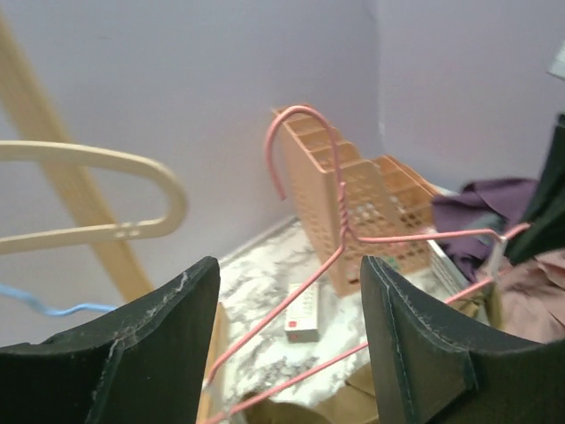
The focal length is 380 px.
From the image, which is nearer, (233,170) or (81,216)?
(81,216)

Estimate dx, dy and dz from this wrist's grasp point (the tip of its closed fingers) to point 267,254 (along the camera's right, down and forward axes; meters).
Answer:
(-0.037, 0.077, 0.728)

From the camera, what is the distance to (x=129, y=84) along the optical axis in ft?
2.14

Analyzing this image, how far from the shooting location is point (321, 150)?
711 millimetres

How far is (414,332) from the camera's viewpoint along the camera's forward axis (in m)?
0.08

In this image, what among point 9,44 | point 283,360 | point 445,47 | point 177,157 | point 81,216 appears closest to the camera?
point 9,44

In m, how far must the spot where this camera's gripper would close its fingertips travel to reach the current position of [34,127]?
0.46

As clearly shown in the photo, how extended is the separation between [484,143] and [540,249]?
0.62 meters

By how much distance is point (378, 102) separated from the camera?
1.04m

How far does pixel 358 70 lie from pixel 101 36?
59.0 centimetres

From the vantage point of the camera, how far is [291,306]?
2.256 ft

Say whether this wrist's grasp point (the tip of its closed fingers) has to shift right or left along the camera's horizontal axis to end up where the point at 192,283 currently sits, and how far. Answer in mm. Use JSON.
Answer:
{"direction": "left", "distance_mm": 30}

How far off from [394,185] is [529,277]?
0.43m

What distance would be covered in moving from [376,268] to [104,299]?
2.504 ft

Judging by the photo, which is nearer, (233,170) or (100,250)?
(100,250)

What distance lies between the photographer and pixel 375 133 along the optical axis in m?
1.08

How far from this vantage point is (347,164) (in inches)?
23.32

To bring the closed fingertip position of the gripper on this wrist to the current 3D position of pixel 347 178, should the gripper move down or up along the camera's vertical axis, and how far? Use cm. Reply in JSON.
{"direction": "up", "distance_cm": 7.2}

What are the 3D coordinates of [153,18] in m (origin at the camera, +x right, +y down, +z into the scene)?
(-0.208, -0.312, 0.635)

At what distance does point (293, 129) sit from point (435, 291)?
1.374 ft

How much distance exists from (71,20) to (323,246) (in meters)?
0.54

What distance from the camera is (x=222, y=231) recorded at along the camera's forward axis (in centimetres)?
87.9

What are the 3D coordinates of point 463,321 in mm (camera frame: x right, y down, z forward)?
(40, 24, 80)

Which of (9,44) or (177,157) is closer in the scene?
(9,44)

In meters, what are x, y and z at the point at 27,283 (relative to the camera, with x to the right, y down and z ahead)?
(-0.430, 0.121, 0.674)

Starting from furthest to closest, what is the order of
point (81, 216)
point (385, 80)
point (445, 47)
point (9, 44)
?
point (385, 80) > point (445, 47) > point (81, 216) > point (9, 44)

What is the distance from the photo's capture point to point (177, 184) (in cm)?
32.6
